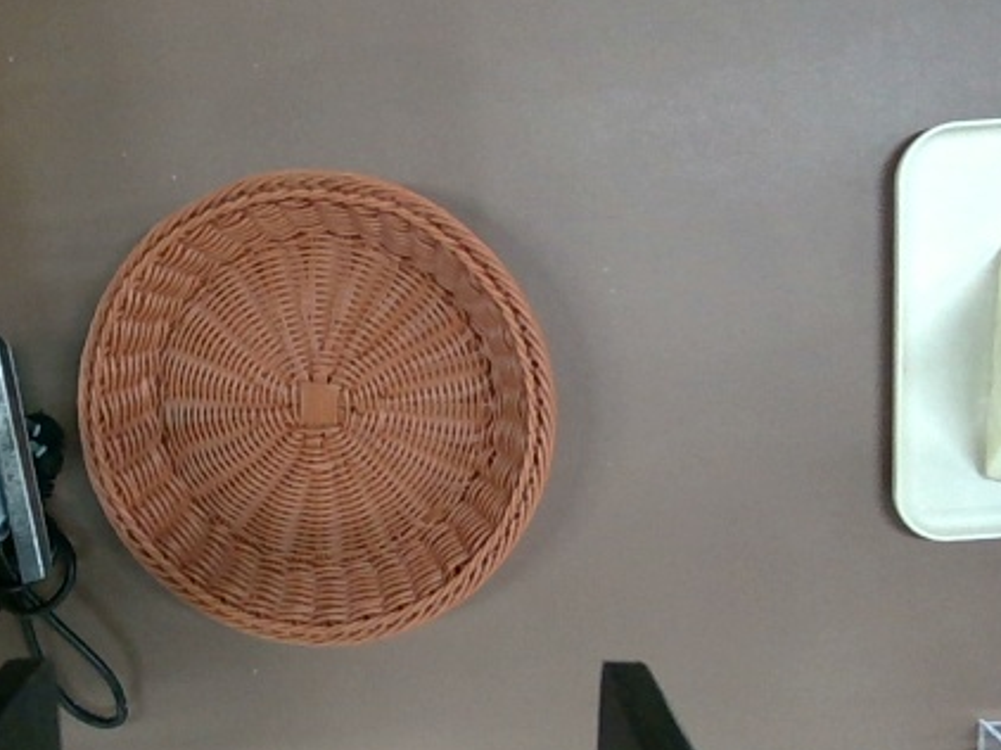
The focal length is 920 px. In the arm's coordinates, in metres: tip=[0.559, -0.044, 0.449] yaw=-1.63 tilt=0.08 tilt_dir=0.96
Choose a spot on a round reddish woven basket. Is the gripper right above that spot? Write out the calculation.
Round reddish woven basket: pixel (316, 395)
Going straight down, the gripper lands at: (427, 375)
Error right in the image: about -0.071 m
Error up in the image: about -0.012 m
Image right, in the arm's axes = (cos(yaw), sin(yaw)) = (cos(-1.63), sin(-1.63)) = (-0.059, -0.998)
Image up, in the arm's axes = (-sin(yaw), cos(yaw)) = (0.998, -0.059)
Move = error right * image right + error up * image up = -0.071 * (-0.059, -0.998) + (-0.012) * (0.998, -0.059) = (-0.008, 0.072) m
Goal = tip + move = (0.559, -0.044) + (-0.008, 0.072) = (0.551, 0.028) m
Length of the move = sqrt((-0.008)^2 + 0.072^2) = 0.072 m
Lined up (within 0.02 m)? 0.072 >= 0.02, so no
